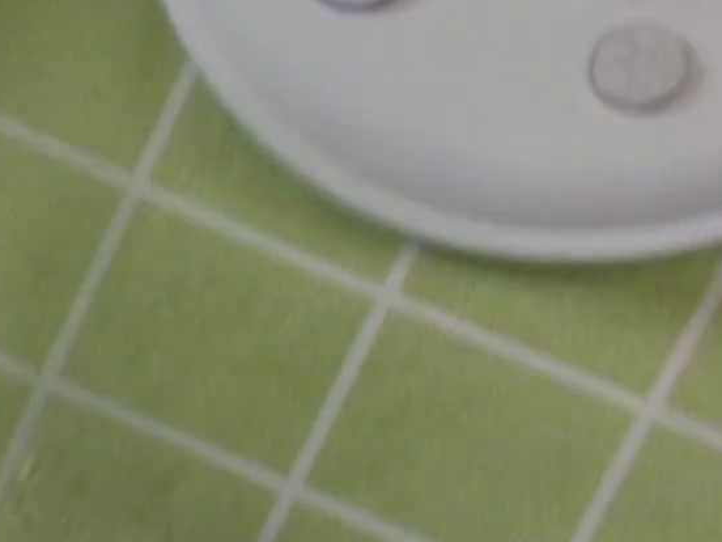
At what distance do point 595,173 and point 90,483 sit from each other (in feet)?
0.326

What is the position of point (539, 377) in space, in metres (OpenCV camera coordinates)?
(0.030, 0.018, 0.205)

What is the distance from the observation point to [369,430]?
20.5 centimetres

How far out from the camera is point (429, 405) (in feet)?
0.672

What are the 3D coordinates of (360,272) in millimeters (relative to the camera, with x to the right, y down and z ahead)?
(0, 0, 204)

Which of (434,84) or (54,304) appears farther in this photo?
(54,304)

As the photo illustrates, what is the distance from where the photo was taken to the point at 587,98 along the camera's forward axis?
0.172 m

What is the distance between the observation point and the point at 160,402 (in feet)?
0.669

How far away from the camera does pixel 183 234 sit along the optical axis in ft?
0.665

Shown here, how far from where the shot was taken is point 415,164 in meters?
0.174

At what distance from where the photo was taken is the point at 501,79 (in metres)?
0.172

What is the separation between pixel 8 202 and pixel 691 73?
11.0cm

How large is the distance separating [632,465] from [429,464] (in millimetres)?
33

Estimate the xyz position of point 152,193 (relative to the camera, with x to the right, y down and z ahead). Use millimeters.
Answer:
(-36, -14, 202)

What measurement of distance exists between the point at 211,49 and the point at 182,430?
0.068m

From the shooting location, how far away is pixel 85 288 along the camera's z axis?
0.665ft

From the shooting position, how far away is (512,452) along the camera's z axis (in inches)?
8.08

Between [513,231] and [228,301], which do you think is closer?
[513,231]

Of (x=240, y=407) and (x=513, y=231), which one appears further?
(x=240, y=407)

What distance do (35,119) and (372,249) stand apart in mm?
62
